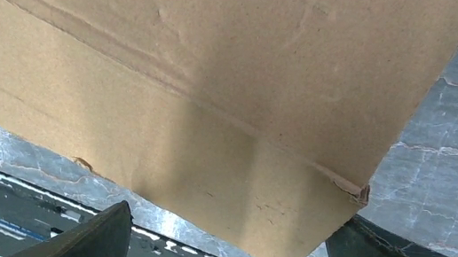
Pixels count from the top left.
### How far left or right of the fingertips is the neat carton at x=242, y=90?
right by 0.5 cm

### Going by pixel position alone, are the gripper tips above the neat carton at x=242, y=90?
no

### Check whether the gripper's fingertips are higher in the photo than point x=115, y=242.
yes

